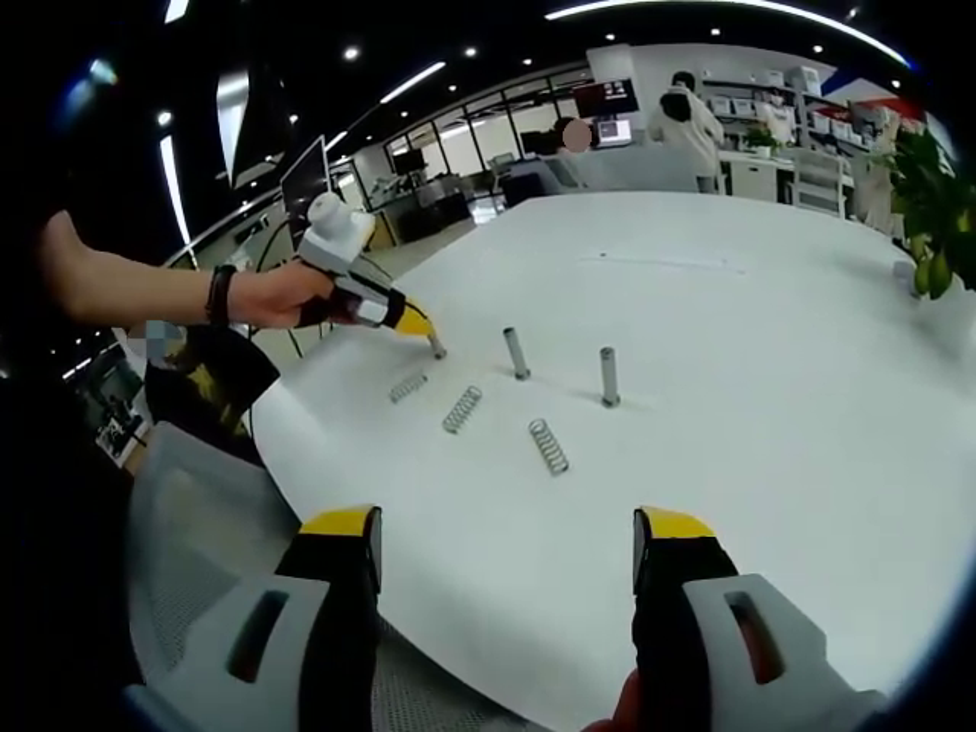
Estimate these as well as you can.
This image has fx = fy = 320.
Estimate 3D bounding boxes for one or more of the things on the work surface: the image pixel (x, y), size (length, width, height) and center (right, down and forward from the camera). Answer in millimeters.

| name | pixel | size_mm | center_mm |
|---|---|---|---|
| metal cylinder rod | [610, 398] | [14, 8, 57] | [103, 12, 258] |

